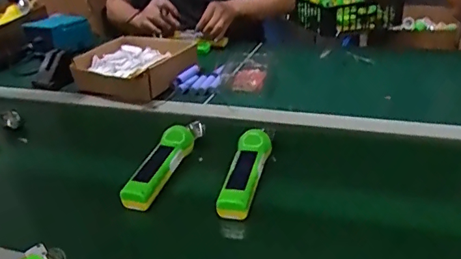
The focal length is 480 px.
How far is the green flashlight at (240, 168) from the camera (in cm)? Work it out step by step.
Endpoints: (261, 128), (228, 219)
True span: about 13.9 cm
Apparent span = sqrt((261 - 228)^2 + (219 - 128)^2) = 97 px
Depth = focal length * true span / apparent span = 480 * 13.9 / 97 = 68.8 cm
